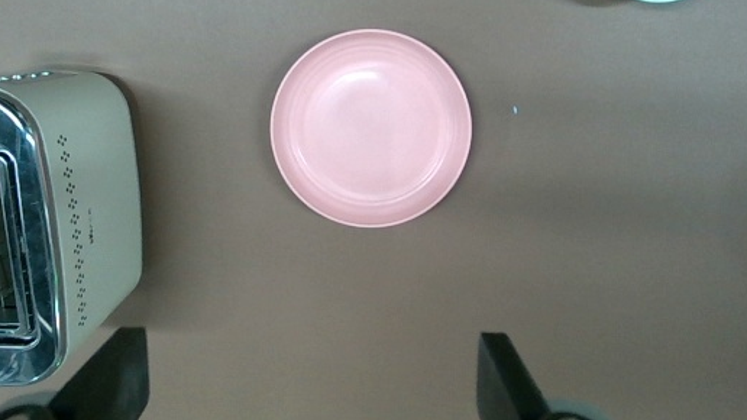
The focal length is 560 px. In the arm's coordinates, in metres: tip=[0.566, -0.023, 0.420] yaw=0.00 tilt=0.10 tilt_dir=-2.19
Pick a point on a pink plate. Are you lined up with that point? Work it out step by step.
Pink plate: pixel (371, 129)
Going straight down, the gripper lands at: (362, 142)
Gap right in the picture ≈ 0.010 m
Gap up in the picture ≈ 0.014 m
Picture right, in the arm's axes = (cos(yaw), sin(yaw)) = (cos(0.00), sin(0.00)) = (1.000, 0.000)
Picture up, in the arm's axes = (-sin(yaw), cos(yaw)) = (0.000, 1.000)
Move = gap right × picture right + gap up × picture up = 0.010 × (1.000, 0.000) + 0.014 × (0.000, 1.000) = (0.010, 0.014) m
Target = tip + move = (0.566, -0.023) + (0.010, 0.014) = (0.576, -0.009) m
Length of the move = √(0.010² + 0.014²) = 0.017 m
Lined up (within 0.02 m)? 0.017 < 0.02, so yes
